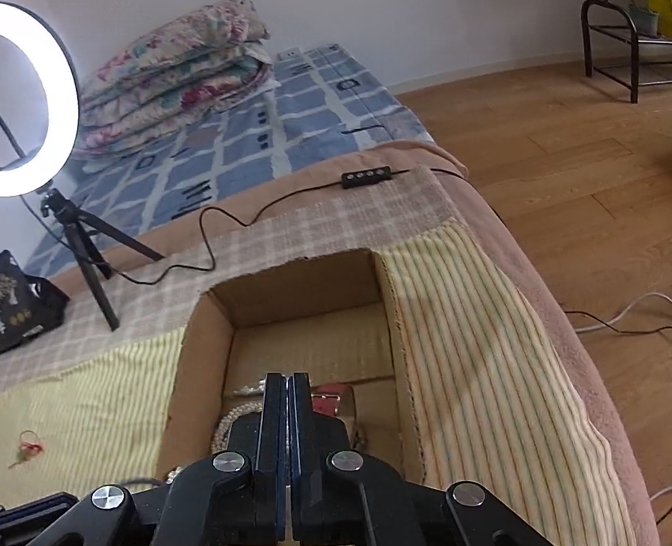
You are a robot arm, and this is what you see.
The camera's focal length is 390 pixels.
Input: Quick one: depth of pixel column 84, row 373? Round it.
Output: 16 in
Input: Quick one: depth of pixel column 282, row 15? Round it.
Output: 51 in
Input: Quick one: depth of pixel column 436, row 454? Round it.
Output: 10 in
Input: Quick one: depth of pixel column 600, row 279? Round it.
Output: 26 in
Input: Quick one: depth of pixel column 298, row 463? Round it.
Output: 3 in
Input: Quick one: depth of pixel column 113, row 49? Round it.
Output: 48 in
